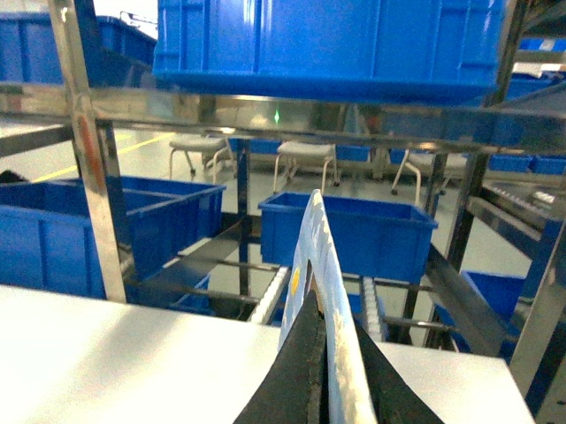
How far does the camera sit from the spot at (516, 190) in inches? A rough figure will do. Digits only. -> 45
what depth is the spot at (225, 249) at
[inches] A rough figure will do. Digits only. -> 44
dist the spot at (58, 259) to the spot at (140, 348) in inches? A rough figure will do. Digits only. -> 12
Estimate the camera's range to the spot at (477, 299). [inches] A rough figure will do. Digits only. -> 28
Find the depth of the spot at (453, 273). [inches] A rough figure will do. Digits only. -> 34
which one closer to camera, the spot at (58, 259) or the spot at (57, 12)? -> spot at (57, 12)
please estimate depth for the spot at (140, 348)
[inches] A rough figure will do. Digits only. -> 20
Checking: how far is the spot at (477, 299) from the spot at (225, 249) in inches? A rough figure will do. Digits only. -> 28
